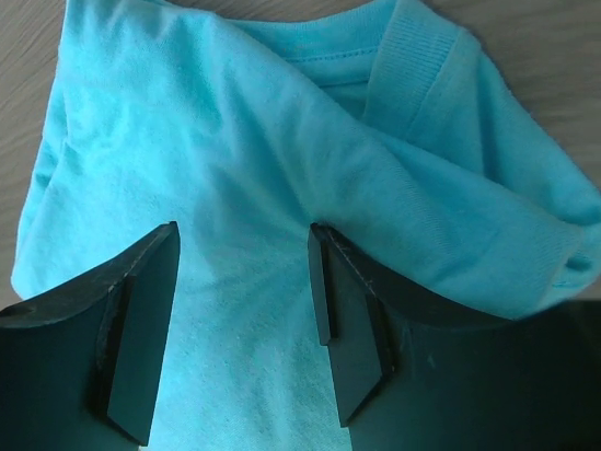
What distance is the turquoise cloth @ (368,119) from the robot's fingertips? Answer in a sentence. Right now, the turquoise cloth is 2.3 in from the gripper tips.
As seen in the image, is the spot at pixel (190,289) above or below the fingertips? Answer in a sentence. In the image, the spot at pixel (190,289) is below the fingertips.
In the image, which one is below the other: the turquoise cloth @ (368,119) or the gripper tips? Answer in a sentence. The gripper tips appear below the turquoise cloth @ (368,119) in the image.
